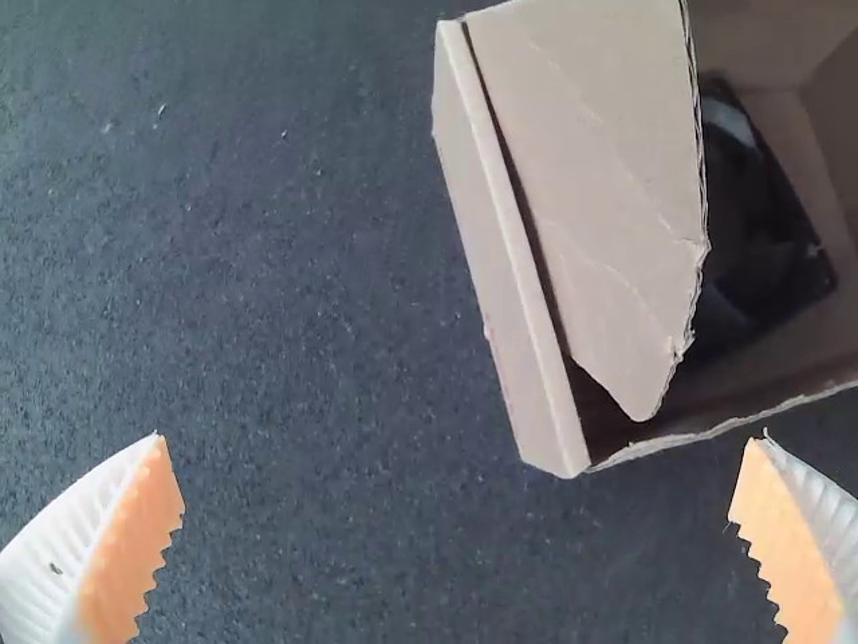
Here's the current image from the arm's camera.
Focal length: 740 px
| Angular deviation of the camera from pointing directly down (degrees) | 8 |
